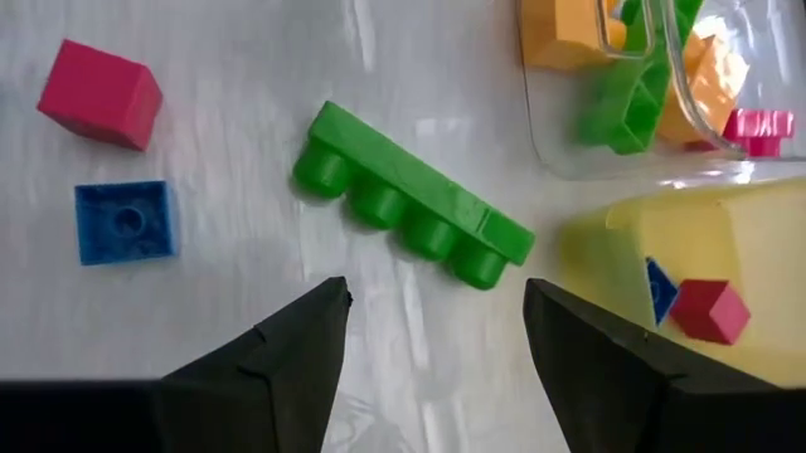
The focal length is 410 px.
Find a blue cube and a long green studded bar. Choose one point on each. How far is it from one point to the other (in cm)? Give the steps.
Blue cube: pixel (122, 223), depth: about 16.6 cm
Long green studded bar: pixel (412, 196), depth: about 19.7 cm
Difference across the image: about 12.0 cm
Depth difference = 19.7 - 16.6 = 3.1 cm
Total distance = sqrt(difference across the image^2 + depth difference^2) = sqrt(12.0^2 + 3.1^2) = 12.4 cm
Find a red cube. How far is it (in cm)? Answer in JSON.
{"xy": [100, 92], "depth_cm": 15.8}
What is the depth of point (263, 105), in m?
0.209
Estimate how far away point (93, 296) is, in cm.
17.9
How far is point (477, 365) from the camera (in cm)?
23.7
